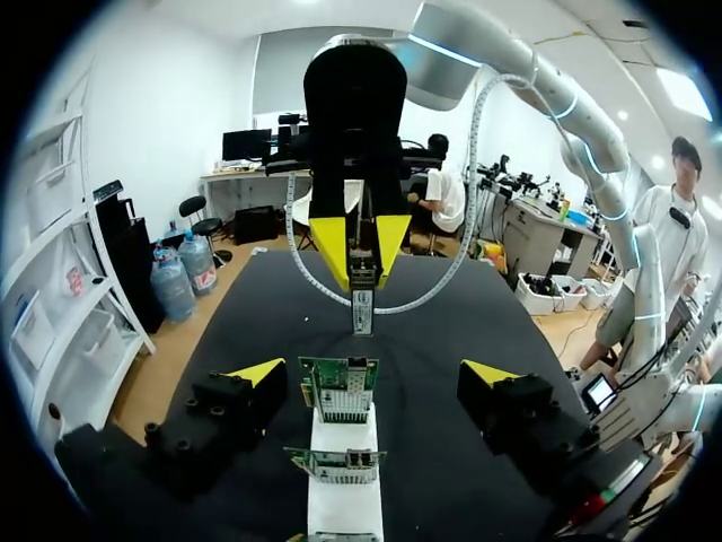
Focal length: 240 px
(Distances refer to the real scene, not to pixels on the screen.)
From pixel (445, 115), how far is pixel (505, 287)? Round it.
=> 2.7m
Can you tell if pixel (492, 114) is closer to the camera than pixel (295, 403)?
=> no
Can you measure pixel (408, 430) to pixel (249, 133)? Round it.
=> 3.0m
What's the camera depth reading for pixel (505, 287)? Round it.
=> 0.6m
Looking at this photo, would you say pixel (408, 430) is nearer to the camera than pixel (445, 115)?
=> yes
